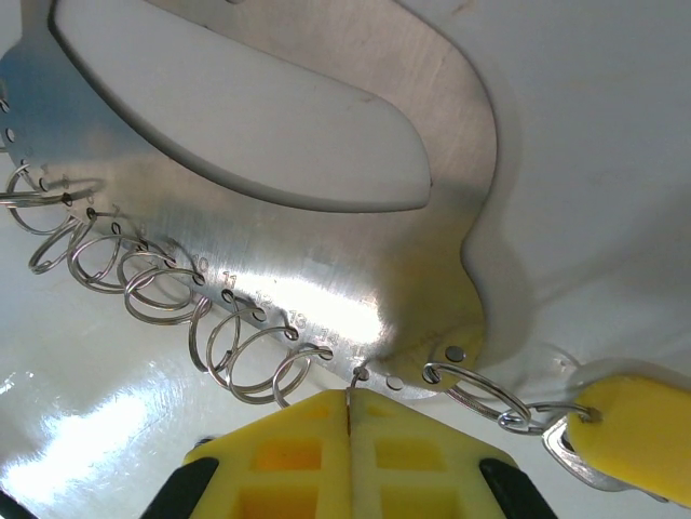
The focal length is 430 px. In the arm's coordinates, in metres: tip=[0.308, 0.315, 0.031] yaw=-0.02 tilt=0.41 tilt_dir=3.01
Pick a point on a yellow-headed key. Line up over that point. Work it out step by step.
Yellow-headed key: at (639, 434)
Spot straight below the gripper: (374, 370)
Gap right in the image ≈ 0.056 m
Gap up in the image ≈ 0.006 m (measured parallel to the ground, though from here the point appears below the landing spot)
Image right, in the arm's axes = (cos(yaw), sin(yaw)) = (cos(-0.02), sin(-0.02)) = (1.000, -0.020)
Image up, in the arm's axes = (-sin(yaw), cos(yaw)) = (0.020, 1.000)
Move = gap right · image right + gap up · image up = 0.056 · (1.000, -0.020) + 0.006 · (0.020, 1.000) = (0.056, 0.005) m
Target = tip + move = (0.308, 0.315) + (0.056, 0.005) = (0.364, 0.320) m
Distance to move = √(0.056² + 0.005²) = 0.056 m
Lined up before the move (within 0.02 m)? 0.056 ≥ 0.02, so no
